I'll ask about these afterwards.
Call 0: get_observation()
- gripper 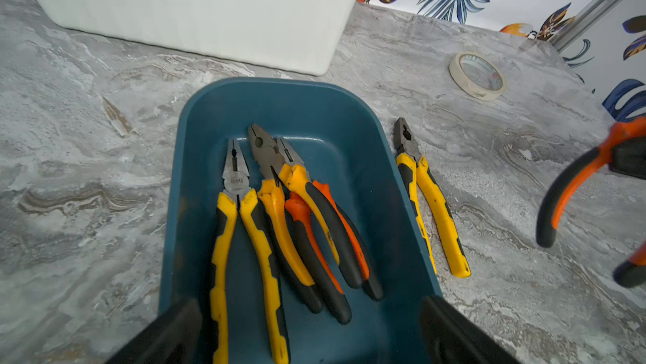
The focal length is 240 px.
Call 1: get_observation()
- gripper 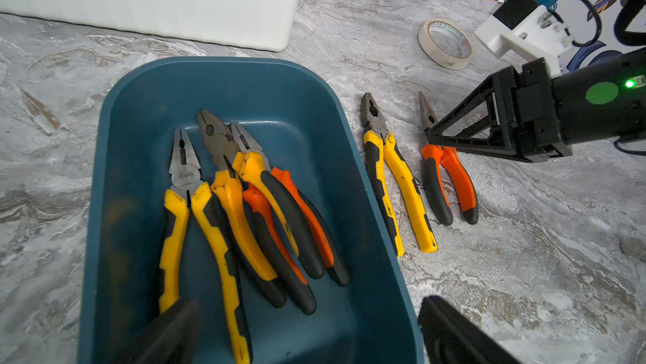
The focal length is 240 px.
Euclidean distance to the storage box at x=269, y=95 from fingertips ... 183 mm
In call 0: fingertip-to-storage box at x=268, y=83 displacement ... left: 37 mm, up: 60 mm, forward: 161 mm
